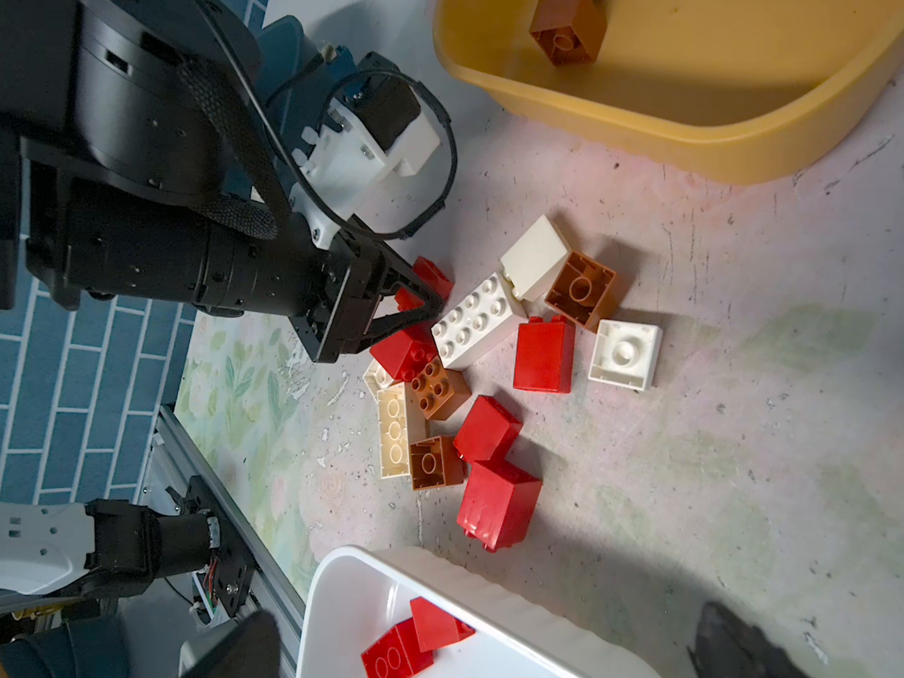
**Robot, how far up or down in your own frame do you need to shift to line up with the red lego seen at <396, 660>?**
Aligning the fingers with the red lego seen at <396, 660>, as seen in the wrist camera, takes a vertical move of 20.5 centimeters down.

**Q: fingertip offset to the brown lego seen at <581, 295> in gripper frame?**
Reaching the brown lego seen at <581, 295> means the fingers travel 6.0 centimeters right, 1.8 centimeters up and 17.9 centimeters forward.

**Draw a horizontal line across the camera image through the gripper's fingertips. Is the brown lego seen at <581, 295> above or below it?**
The brown lego seen at <581, 295> appears above the gripper's fingertips in the camera image.

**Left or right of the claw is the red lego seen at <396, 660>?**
Measured against the claw, the red lego seen at <396, 660> lies left.

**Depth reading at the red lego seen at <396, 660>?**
The estimated depth of the red lego seen at <396, 660> from the camera is 29.4 centimeters.

